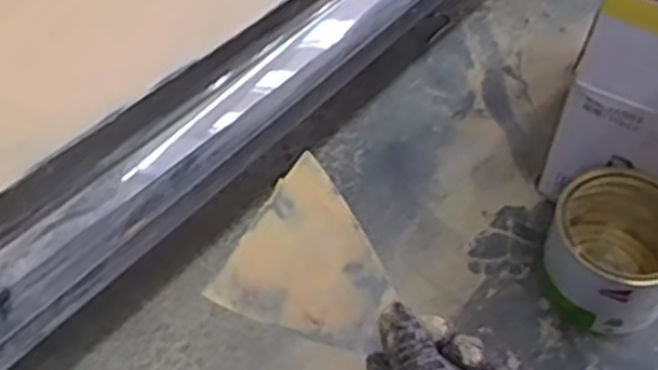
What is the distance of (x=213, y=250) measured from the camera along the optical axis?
106.8 cm

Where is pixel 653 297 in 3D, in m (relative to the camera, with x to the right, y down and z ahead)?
(0.392, 0.136, 0.966)

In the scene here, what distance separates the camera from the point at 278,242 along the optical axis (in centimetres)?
51.0

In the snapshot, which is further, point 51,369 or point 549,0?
point 549,0

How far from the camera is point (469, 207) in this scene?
1083 mm

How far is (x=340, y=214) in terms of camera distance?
498 millimetres

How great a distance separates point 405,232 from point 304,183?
1.901 feet

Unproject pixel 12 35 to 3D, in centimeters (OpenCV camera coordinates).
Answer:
(-16.8, -8.0, 42.5)

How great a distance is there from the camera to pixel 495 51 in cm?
125.4

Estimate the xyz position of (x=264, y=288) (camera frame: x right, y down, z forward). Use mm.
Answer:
(-41, 66, 511)

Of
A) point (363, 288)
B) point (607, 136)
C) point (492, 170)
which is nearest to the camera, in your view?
point (363, 288)

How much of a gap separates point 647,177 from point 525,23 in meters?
0.417

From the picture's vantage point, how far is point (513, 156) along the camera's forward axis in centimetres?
113.3

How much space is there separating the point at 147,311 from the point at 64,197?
0.481 m

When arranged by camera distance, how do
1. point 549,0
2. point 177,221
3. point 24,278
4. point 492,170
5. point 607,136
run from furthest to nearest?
point 549,0 > point 492,170 > point 607,136 > point 177,221 > point 24,278

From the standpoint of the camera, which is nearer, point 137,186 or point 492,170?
point 137,186

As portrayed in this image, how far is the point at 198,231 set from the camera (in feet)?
3.576

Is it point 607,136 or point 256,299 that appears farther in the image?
point 607,136

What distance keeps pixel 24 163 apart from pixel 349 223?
194mm

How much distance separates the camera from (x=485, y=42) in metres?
1.266

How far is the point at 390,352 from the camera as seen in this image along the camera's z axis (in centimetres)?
46.2

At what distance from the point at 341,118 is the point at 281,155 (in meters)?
0.129

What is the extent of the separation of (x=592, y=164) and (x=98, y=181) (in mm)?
649
